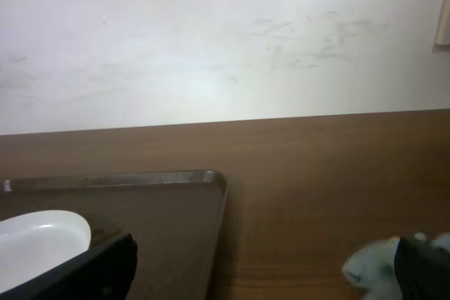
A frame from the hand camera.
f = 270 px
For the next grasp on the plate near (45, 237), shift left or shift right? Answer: left
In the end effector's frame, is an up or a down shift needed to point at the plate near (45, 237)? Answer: down
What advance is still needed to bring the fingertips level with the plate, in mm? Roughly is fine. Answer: 189
